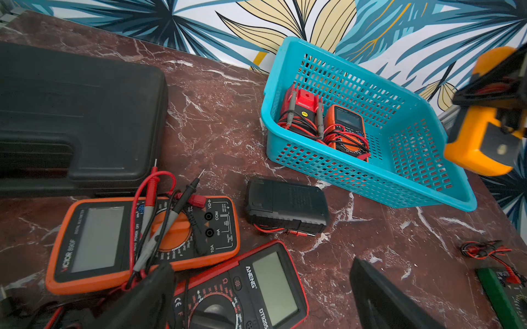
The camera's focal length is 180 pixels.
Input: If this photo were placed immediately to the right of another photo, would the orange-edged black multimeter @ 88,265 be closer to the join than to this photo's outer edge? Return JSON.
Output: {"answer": "yes"}
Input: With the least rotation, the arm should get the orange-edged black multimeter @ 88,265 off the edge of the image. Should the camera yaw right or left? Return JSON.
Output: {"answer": "right"}
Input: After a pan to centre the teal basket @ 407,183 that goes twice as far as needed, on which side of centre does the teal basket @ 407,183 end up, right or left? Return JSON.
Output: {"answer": "left"}
